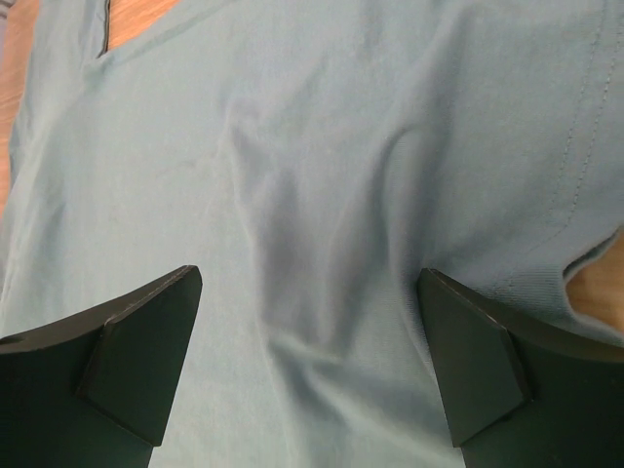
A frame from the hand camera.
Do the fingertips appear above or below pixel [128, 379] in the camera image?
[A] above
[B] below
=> [A] above
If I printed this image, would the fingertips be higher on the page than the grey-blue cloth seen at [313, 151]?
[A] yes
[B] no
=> [B] no
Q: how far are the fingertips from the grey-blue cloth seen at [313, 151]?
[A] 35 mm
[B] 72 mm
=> [B] 72 mm
